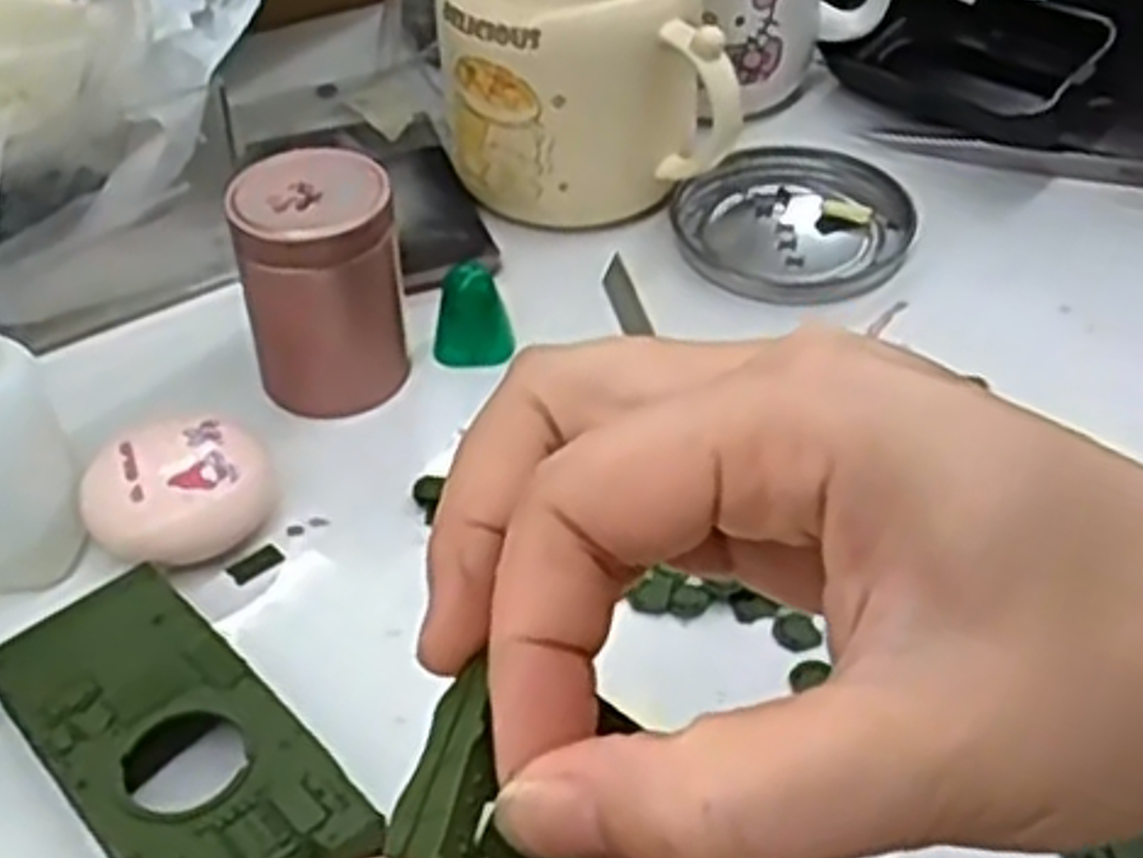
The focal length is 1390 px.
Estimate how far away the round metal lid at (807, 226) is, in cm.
46.8
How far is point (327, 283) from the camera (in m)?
0.382
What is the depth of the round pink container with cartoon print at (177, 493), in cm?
36.6
